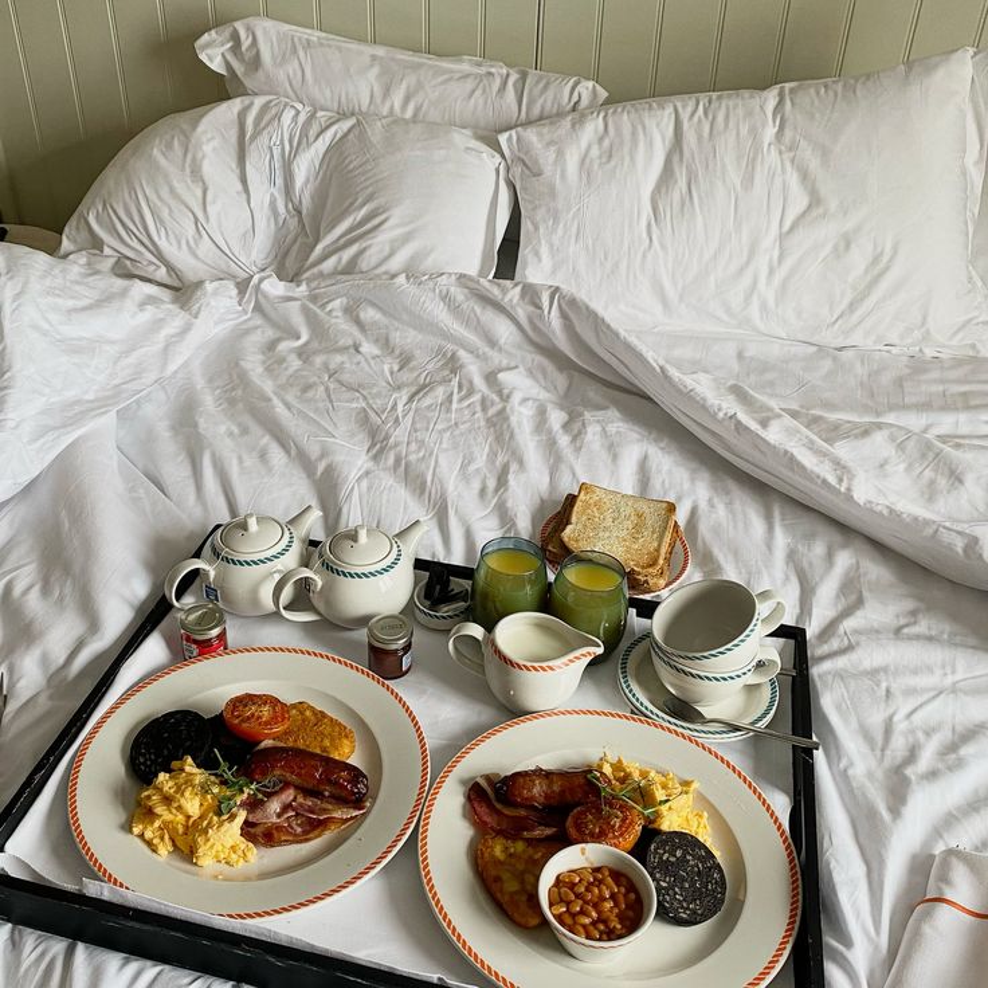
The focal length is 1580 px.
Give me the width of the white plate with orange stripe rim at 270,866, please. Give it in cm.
Best guess: 30 cm.

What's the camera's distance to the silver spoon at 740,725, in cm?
Looks like 138 cm.

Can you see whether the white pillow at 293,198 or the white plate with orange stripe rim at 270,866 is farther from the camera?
The white pillow, by depth.

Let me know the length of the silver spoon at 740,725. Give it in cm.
Maybe 14 cm.

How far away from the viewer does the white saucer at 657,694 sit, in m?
It's about 1.43 m away.

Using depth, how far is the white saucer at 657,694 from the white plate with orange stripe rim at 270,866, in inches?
~15 in

